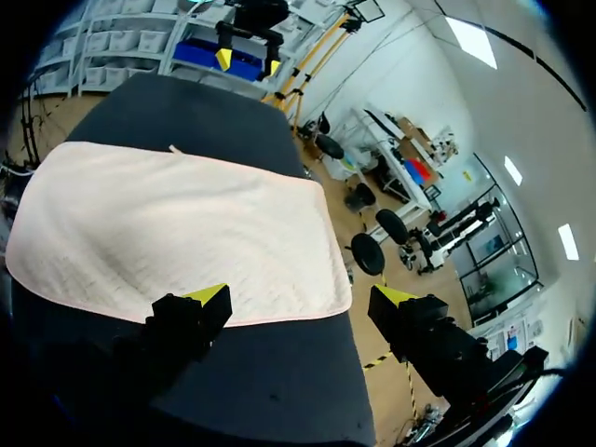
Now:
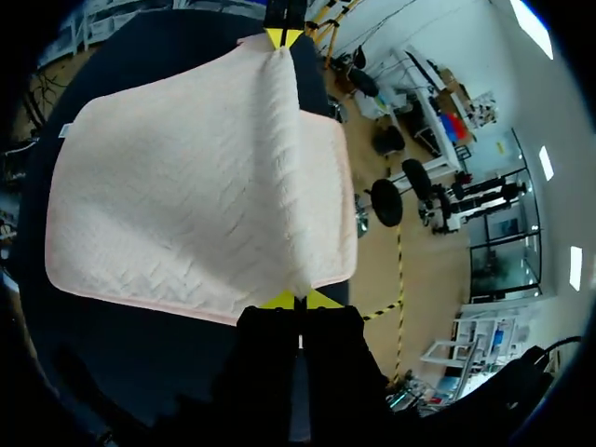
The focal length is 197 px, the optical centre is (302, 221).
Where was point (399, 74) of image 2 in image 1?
[360, 133]
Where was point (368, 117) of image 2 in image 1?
[337, 179]
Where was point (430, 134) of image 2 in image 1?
[398, 183]
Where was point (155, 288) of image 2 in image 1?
hidden
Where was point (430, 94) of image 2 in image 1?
[392, 146]
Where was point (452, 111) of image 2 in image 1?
[414, 156]
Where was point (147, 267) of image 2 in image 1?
hidden
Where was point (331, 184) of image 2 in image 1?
[317, 235]
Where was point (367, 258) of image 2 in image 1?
[358, 311]
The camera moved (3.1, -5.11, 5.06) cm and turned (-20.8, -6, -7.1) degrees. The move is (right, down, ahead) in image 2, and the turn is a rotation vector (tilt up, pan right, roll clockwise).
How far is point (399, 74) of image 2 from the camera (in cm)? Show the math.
Same point in image 1: (360, 133)
Lens distortion: too large to triangulate
Depth ≈ 161.2 cm
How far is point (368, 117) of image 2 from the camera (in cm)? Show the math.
Same point in image 1: (337, 179)
Lens distortion: too large to triangulate
Depth ≈ 182.4 cm
